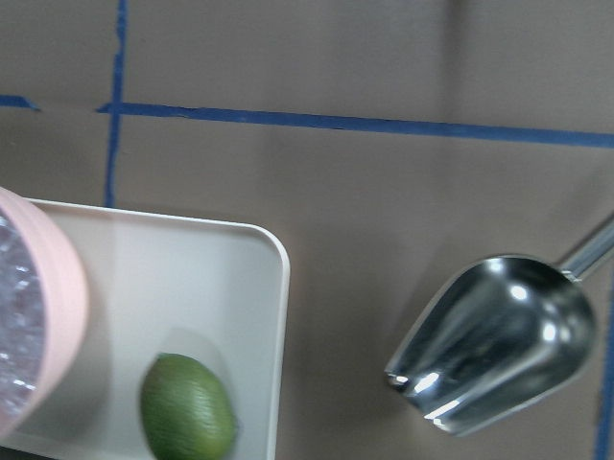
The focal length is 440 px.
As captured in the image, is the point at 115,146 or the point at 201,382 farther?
the point at 115,146

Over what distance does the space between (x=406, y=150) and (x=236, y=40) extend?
0.164m

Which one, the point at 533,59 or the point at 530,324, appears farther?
the point at 533,59

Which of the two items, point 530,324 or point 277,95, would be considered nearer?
point 530,324

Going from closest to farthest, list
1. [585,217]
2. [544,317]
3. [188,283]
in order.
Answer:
[544,317] → [585,217] → [188,283]

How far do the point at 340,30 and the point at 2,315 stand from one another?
1.104ft

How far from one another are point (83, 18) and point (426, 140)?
1.016 feet

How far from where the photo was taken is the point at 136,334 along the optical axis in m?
0.380

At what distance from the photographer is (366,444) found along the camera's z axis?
13.89 inches

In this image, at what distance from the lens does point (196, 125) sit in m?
0.368

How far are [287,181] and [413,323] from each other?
149 mm

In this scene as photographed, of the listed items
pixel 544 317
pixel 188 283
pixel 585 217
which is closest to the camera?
pixel 544 317

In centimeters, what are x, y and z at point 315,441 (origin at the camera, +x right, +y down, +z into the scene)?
(0.6, 17.3, 36.0)

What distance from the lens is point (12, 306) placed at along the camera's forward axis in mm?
328

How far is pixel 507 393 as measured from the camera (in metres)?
0.309

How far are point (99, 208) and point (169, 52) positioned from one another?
14.5 centimetres

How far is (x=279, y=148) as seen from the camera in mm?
356

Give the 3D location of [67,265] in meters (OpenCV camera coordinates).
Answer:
(-0.177, 0.027, 0.326)

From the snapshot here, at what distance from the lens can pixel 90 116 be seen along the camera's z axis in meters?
0.384

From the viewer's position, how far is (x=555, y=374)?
11.69 inches

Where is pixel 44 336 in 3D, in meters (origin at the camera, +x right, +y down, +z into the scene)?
(-0.178, 0.073, 0.299)

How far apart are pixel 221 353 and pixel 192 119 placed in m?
0.196

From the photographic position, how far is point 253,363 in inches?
14.29
